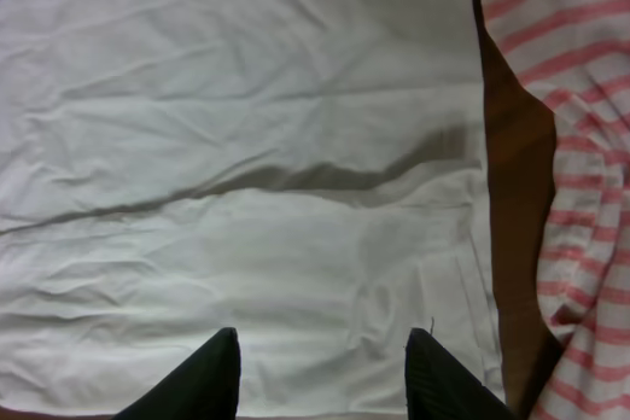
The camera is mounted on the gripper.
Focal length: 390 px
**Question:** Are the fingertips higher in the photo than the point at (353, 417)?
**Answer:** Yes.

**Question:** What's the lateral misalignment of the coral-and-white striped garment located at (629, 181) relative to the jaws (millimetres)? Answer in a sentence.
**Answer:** Compared with the fingertips, the coral-and-white striped garment located at (629, 181) sits off to the side by 166 millimetres to the right.

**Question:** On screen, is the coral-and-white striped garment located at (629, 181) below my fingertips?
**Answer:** No.

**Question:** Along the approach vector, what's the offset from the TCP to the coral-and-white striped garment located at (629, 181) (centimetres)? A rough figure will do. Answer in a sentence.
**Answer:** The forward offset of the coral-and-white striped garment located at (629, 181) from the gripper's fingertips along the tool axis is 13 centimetres.

